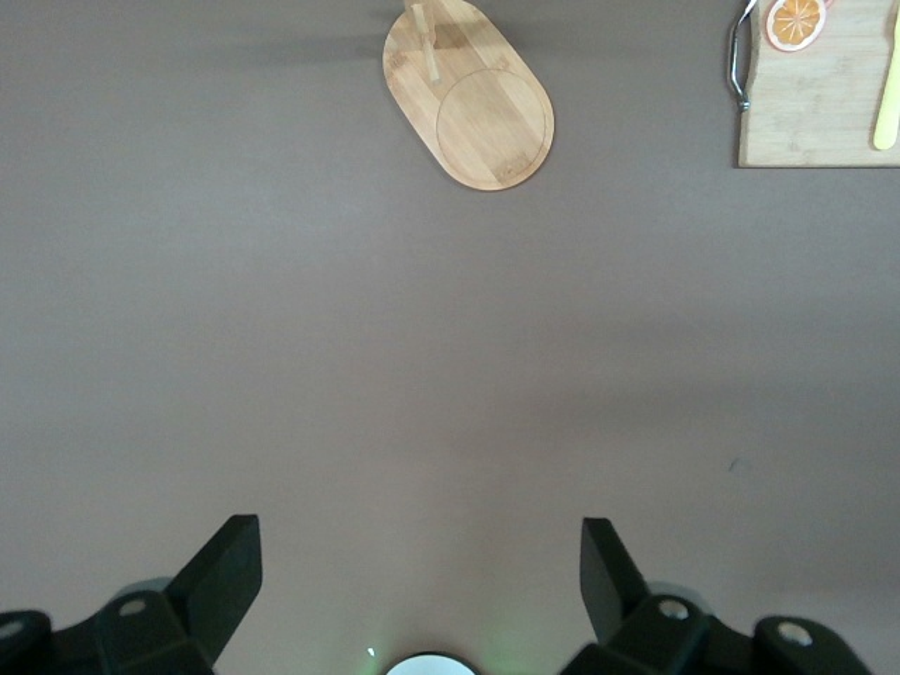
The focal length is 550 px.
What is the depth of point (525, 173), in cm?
60.4
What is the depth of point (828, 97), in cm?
57.9
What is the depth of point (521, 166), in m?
0.602
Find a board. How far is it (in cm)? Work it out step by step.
Location: (483, 118)
Endpoints: (416, 133), (518, 56)
Span in pixels = √((518 - 416)² + (133 - 56)²) = 128 px
Actual span ≈ 13.7 cm
Distance = focal length × actual span / span in pixels = 550 × 13.7 / 128 = 58.9 cm
